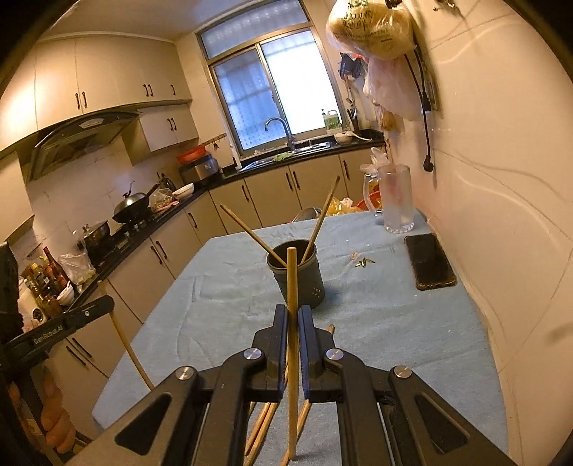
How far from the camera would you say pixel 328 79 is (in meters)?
1.53

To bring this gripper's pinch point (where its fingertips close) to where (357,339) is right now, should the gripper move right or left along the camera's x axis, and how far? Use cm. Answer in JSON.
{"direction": "right", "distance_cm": 9.6}

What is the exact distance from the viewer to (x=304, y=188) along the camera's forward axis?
1553mm

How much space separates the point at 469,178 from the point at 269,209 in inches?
58.11

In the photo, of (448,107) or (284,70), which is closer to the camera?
(448,107)

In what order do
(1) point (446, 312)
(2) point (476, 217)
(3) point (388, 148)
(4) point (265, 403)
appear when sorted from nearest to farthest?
(4) point (265, 403) < (1) point (446, 312) < (2) point (476, 217) < (3) point (388, 148)

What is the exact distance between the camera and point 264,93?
5.713 ft

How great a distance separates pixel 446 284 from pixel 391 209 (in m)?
0.22

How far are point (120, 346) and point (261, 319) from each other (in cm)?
98.3

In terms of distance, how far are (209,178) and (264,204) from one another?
0.52 m

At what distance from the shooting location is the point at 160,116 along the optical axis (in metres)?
1.41

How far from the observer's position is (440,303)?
287mm

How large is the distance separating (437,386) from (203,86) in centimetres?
257.6

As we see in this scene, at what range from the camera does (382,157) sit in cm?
110.3

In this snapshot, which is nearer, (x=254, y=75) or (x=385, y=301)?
(x=385, y=301)

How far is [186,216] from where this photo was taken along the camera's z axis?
143.3 cm

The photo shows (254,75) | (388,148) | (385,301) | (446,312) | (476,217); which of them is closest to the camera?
(446,312)

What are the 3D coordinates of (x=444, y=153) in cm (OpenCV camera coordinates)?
(43.3, -28.2, 46.2)

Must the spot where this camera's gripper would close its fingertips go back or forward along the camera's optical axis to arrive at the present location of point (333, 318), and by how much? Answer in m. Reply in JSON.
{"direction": "forward", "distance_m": 0.211}

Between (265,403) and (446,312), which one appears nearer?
(265,403)

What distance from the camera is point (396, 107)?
0.52 meters

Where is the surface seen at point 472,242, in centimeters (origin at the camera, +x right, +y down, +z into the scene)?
(45.1, -2.9, 40.9)

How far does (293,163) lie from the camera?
4.780 ft

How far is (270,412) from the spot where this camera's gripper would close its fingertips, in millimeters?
193

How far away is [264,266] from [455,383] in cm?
45.4

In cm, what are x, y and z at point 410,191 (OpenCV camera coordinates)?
(27.5, -14.1, 43.7)

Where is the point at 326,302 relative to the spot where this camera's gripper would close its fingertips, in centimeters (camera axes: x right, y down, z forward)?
(6.1, 4.9, 24.5)
